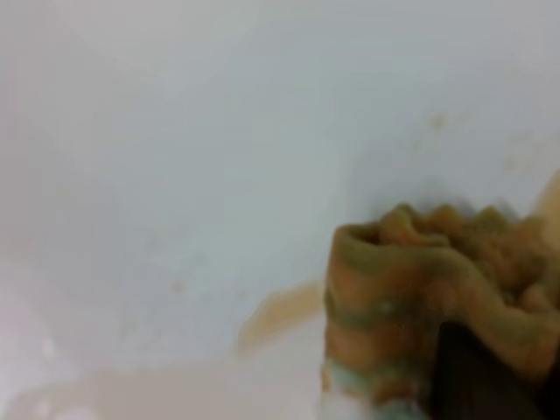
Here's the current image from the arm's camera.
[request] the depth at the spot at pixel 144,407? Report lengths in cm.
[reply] 15.8 cm
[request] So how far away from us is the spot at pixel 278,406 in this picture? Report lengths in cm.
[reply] 15.6 cm
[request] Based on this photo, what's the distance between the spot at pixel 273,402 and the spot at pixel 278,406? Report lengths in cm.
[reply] 0.2 cm
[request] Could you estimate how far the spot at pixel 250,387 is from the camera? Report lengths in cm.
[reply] 15.7 cm
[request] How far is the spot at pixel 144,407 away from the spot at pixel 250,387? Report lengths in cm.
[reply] 3.2 cm
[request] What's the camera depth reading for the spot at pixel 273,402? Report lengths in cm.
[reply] 15.7 cm
